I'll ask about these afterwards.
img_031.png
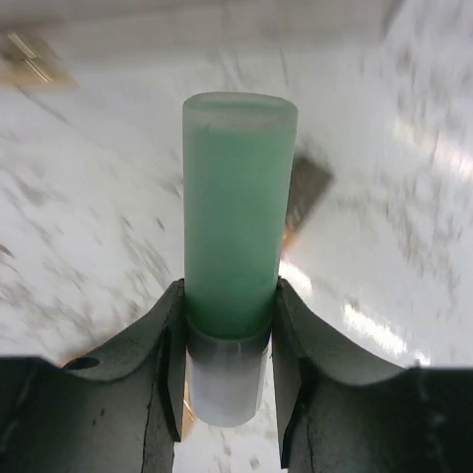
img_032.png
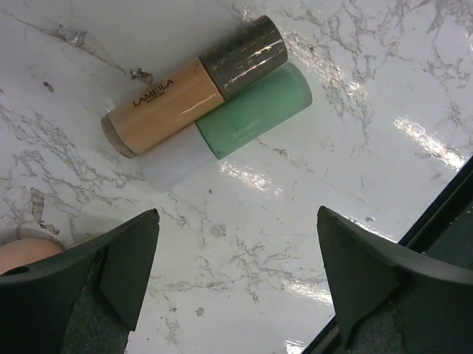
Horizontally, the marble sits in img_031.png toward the left.
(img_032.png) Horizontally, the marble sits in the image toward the right.
